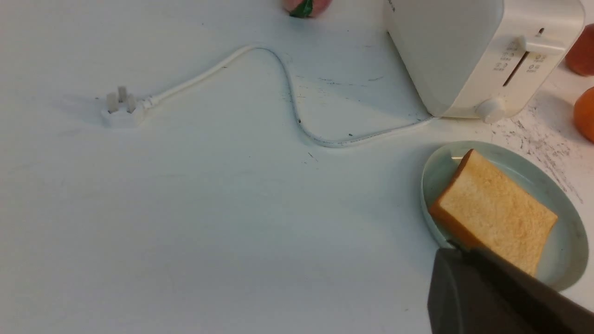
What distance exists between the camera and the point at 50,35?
0.45m

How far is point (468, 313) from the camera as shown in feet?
0.28

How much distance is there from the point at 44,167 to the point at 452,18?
16.81 inches

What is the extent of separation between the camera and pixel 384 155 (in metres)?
0.47

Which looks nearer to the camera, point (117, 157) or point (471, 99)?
point (117, 157)

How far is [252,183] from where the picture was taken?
399 millimetres

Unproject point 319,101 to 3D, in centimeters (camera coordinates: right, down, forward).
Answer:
(2.3, -8.4, 49.6)

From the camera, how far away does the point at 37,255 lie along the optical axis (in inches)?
12.14

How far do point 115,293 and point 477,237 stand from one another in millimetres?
299

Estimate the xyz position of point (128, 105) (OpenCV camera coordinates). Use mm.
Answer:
(-166, -64, 406)

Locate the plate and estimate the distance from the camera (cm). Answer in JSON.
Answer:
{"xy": [561, 260], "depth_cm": 42.6}

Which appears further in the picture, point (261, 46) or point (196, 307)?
point (261, 46)

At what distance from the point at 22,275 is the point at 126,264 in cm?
6.8

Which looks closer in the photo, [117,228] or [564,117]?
[117,228]

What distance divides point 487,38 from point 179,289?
0.37m

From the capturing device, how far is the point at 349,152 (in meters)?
0.46

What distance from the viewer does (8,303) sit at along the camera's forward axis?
285 mm

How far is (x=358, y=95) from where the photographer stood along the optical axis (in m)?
0.52
